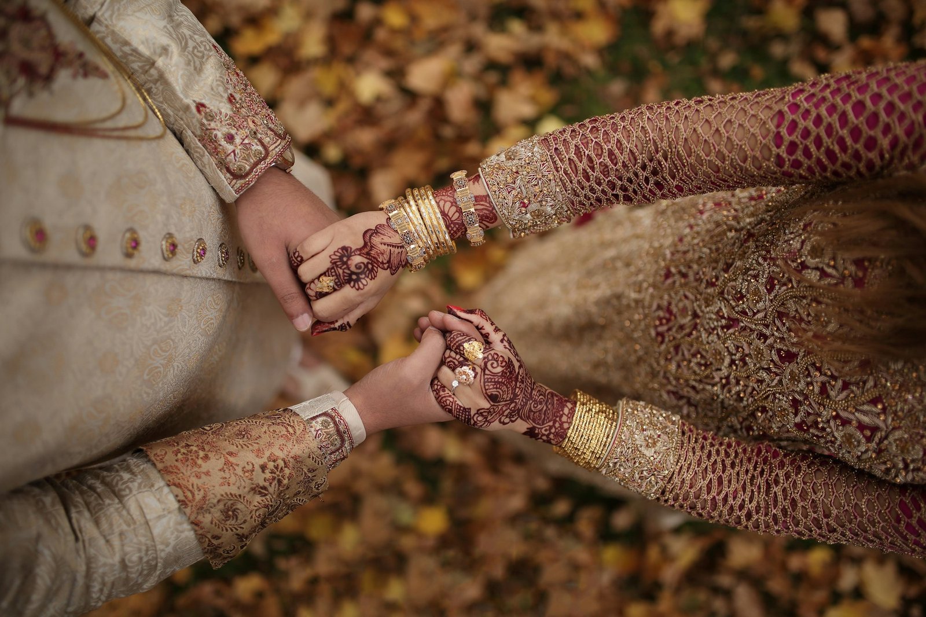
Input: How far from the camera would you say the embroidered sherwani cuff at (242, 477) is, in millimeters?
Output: That's 595 millimeters.
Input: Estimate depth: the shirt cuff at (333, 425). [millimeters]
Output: I'd say 655 millimeters.
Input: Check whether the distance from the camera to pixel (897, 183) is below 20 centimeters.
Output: no
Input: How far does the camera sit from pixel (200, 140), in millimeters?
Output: Looks like 620 millimeters.
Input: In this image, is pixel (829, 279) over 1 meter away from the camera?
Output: no
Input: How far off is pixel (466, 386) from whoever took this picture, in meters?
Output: Estimated at 0.658 meters.
